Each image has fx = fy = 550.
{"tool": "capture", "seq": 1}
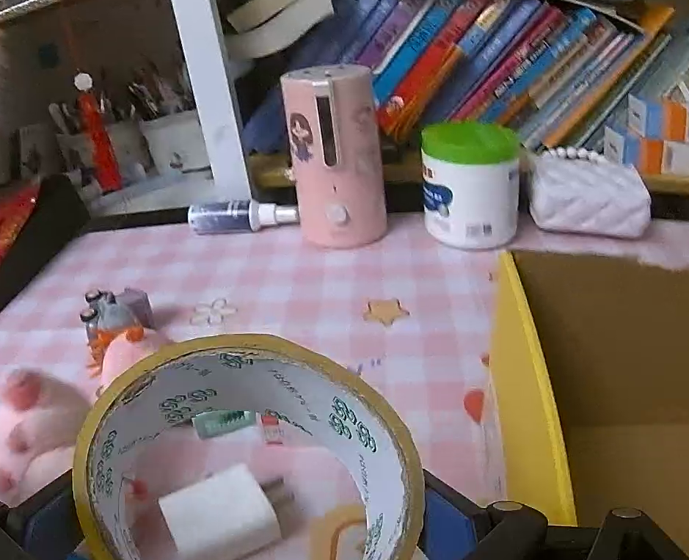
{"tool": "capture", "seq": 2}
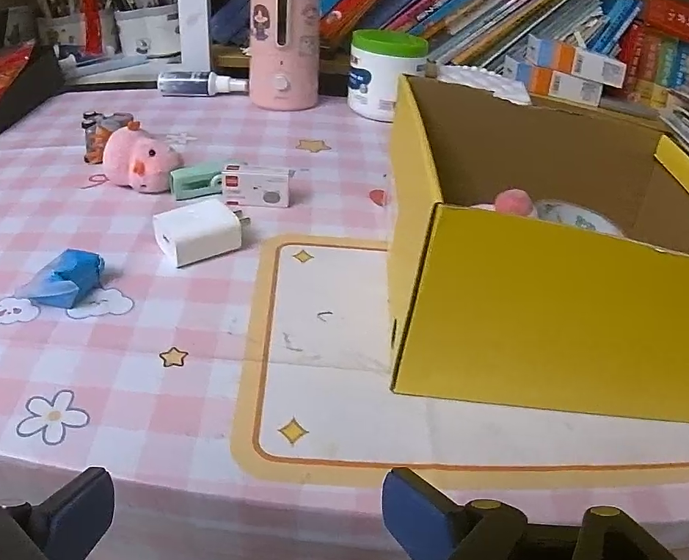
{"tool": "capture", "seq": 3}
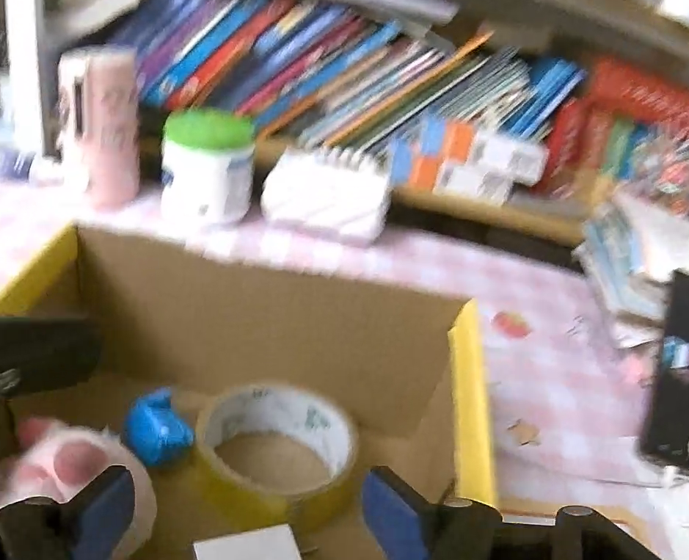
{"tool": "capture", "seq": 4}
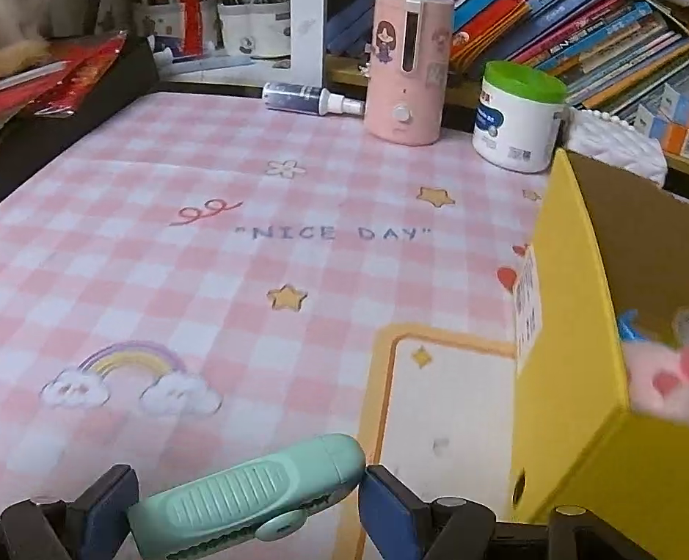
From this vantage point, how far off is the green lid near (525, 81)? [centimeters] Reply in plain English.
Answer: It's 52.7 cm away.
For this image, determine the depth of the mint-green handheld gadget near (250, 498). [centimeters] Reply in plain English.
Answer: That's 11.2 cm.
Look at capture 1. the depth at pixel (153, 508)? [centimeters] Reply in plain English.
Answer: Roughly 27.7 cm from the viewpoint.
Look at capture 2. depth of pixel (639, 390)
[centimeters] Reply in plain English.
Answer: Roughly 29.0 cm.
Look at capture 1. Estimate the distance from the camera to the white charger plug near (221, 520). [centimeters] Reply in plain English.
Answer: It's roughly 24.4 cm from the lens.
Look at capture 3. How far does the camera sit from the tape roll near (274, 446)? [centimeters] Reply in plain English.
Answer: It's about 32.8 cm away.
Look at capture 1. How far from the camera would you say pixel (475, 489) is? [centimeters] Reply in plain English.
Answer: Looks like 28.0 cm.
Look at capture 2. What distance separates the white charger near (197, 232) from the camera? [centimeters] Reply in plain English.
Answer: I'd say 36.9 cm.
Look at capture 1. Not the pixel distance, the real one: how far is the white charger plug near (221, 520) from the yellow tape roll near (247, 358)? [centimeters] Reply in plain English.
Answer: Approximately 15.2 cm.
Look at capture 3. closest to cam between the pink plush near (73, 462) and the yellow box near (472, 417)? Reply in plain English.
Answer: Closer: the pink plush
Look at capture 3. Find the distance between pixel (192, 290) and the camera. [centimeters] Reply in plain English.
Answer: It's roughly 31.1 cm from the lens.
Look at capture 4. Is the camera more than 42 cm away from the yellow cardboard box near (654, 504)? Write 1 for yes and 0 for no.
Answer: 0
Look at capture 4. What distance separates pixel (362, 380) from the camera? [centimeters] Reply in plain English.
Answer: Around 31.6 cm.
